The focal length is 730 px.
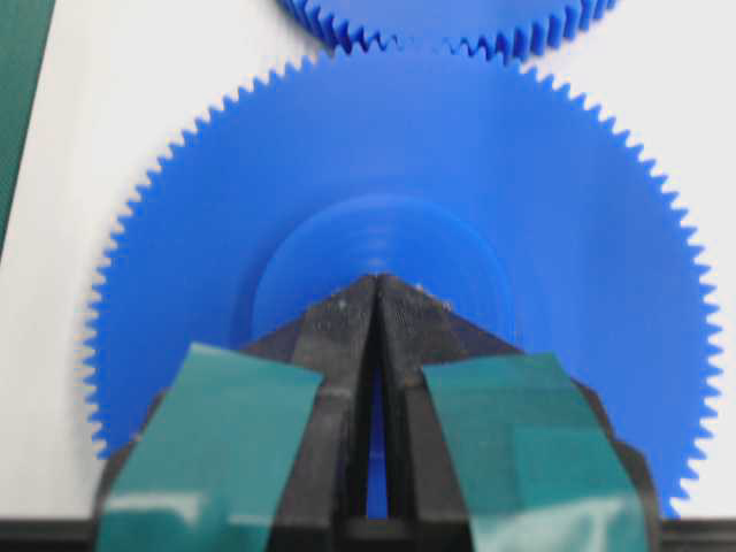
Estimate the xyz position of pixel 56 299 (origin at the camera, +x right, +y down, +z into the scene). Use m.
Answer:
(-0.067, 0.006, 0.163)

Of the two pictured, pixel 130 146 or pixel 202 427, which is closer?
pixel 202 427

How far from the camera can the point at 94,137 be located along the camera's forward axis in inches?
6.57

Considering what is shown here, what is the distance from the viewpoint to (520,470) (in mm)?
68

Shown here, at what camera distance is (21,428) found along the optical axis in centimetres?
15.9

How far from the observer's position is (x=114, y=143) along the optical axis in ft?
0.545

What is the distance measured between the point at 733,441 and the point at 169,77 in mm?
138

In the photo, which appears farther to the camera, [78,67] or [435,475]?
[78,67]

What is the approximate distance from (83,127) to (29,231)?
0.027 metres

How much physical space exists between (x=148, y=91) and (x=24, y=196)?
37mm

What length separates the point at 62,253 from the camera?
16.4 cm

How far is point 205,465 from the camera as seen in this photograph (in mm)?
68

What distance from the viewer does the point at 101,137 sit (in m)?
0.167

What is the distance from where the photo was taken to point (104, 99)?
16.8 cm

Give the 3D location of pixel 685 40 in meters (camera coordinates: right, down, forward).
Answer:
(0.066, -0.046, 0.146)

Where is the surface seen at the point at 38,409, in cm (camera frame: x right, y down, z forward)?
(-6.9, 3.0, 16.0)

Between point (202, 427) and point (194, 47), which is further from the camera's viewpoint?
point (194, 47)

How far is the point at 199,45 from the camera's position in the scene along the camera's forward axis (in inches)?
6.54

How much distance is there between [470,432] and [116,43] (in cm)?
13.5

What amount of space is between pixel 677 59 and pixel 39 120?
0.140 metres
